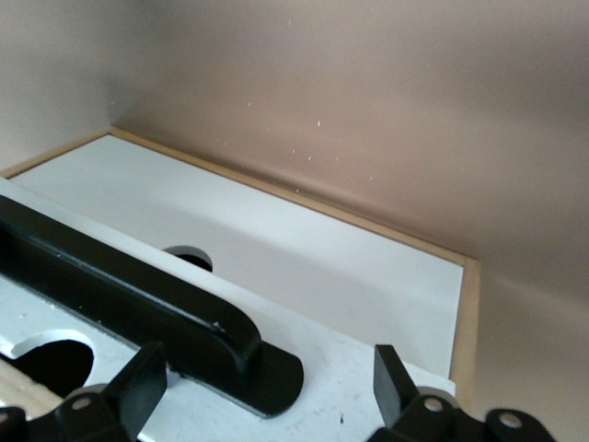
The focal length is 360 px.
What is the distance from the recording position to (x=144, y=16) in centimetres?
25.1

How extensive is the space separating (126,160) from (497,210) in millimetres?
284

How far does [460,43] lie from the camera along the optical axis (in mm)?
183

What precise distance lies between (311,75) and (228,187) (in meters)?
0.110

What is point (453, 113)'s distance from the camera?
203 mm

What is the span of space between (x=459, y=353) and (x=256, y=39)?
224 millimetres

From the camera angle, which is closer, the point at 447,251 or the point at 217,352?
the point at 217,352

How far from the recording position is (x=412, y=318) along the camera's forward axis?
0.693 feet

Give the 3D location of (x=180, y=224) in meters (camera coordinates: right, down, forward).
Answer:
(-0.082, 0.001, 0.251)

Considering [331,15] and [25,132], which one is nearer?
[331,15]

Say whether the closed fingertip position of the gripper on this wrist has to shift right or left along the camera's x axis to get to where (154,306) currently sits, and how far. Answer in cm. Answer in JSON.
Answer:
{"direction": "left", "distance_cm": 4.9}

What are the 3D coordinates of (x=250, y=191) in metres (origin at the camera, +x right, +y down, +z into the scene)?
(-0.037, -0.024, 0.286)

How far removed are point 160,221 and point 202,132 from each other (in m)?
0.085

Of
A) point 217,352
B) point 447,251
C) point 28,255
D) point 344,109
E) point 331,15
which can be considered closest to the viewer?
point 217,352

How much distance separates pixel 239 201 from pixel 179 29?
0.419 ft

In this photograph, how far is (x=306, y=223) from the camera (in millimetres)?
265

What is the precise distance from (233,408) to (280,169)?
17.8 centimetres

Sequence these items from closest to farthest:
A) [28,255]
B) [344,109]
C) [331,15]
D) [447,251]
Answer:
[28,255]
[331,15]
[344,109]
[447,251]

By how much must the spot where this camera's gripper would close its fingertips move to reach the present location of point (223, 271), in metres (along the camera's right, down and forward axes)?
(-0.036, -0.029, 0.062)

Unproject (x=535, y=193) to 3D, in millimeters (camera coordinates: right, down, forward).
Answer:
(141, -17, 209)

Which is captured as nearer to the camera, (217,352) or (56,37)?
(217,352)

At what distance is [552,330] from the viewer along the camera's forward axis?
0.256 meters

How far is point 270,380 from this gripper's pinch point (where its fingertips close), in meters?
0.017

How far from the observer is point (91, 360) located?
0.164m

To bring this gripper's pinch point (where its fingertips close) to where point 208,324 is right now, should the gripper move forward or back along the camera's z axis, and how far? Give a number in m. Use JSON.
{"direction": "back", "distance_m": 0.026}

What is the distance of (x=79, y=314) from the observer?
16.3cm

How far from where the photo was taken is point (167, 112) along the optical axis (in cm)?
29.4
